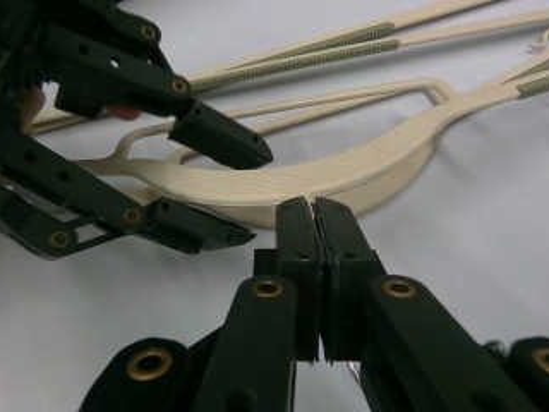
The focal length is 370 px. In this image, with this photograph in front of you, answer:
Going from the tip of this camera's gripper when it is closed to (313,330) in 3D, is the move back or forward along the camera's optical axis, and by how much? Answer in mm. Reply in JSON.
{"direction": "back", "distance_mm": 35}

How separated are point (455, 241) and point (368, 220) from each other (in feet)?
0.123

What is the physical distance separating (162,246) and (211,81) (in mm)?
108

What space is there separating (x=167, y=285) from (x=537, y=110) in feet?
0.662

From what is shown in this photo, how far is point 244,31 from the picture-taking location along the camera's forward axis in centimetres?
25.6

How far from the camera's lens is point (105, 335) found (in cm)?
15.8

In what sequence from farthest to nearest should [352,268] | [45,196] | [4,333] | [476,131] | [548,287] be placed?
[476,131], [4,333], [548,287], [45,196], [352,268]

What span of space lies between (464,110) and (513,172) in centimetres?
3.9

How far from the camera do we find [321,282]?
7.9 cm

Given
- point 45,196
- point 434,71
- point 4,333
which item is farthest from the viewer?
point 434,71

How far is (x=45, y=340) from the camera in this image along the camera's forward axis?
0.525ft

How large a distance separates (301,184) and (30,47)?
0.096 meters

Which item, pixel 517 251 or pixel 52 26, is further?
pixel 517 251

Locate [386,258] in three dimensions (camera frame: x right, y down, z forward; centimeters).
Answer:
(4.8, 2.2, 15.9)

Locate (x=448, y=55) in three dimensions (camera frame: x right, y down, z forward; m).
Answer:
(0.102, -0.088, 0.217)

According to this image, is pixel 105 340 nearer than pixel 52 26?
No

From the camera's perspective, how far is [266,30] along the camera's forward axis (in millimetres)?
253

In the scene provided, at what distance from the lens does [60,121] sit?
23.1 cm

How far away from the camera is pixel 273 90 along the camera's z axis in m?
0.222

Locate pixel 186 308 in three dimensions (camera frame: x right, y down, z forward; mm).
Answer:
(-38, 44, 160)

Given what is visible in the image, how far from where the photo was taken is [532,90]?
0.553 feet

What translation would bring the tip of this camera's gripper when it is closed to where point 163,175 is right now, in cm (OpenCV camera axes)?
(-4.9, -1.9, 2.2)

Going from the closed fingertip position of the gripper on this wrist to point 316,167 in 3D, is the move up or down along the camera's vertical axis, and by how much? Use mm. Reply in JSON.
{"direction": "up", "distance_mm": 22}

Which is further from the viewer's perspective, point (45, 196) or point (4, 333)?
point (4, 333)

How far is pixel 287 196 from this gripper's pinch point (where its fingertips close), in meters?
0.016

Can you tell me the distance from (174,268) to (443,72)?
180mm

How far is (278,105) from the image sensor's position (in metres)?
0.212
